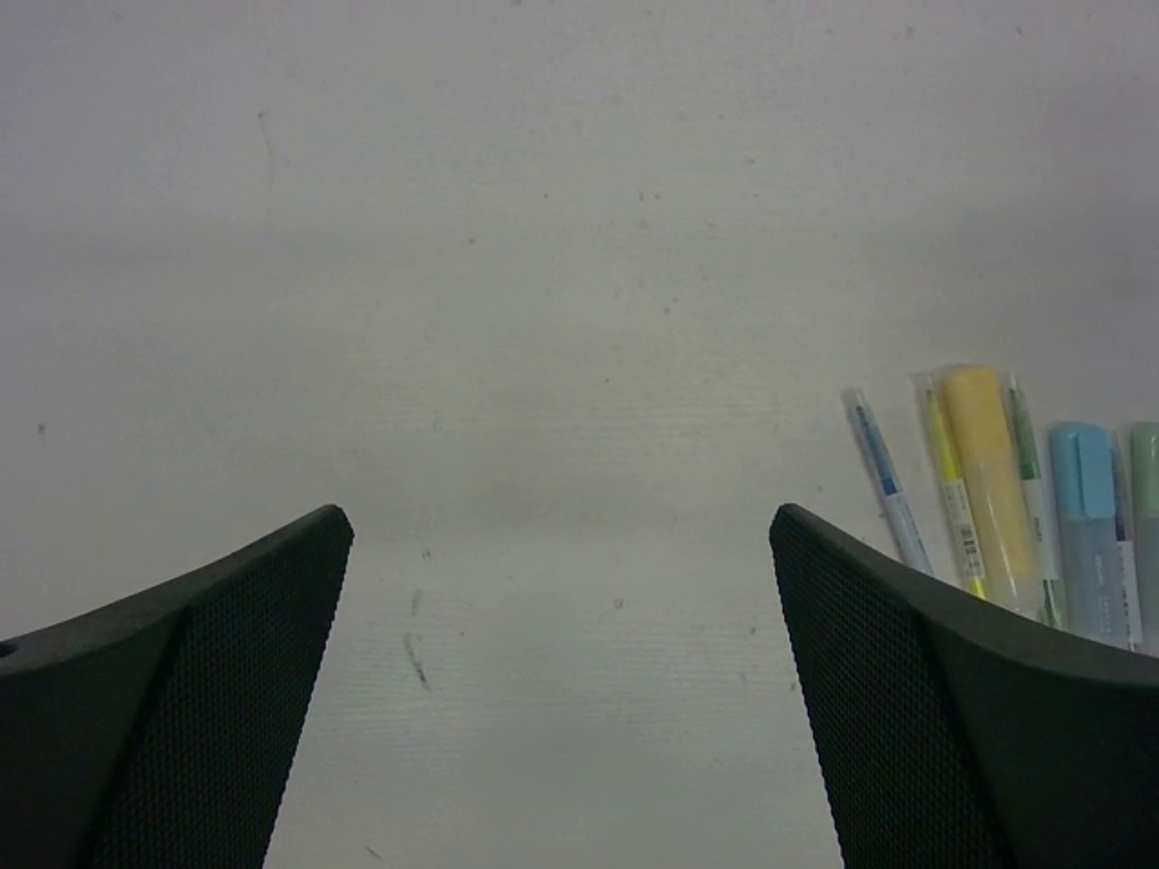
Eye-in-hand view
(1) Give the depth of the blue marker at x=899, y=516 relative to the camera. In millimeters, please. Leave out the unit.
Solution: 336
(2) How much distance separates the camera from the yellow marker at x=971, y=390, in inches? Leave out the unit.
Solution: 13.1
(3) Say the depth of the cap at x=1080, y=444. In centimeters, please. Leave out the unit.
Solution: 33.5
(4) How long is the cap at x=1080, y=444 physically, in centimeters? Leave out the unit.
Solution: 4.5
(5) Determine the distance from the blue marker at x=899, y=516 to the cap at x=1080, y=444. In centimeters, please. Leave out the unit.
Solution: 9.4
